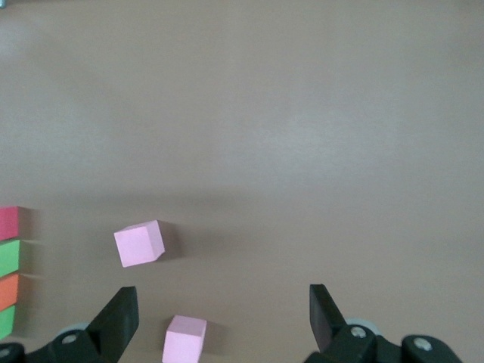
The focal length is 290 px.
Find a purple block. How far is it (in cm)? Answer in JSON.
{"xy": [140, 241], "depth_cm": 50.4}
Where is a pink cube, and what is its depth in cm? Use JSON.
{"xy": [185, 333], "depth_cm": 51.8}
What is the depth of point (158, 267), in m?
0.57
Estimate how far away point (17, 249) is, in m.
0.57
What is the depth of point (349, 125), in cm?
53.3
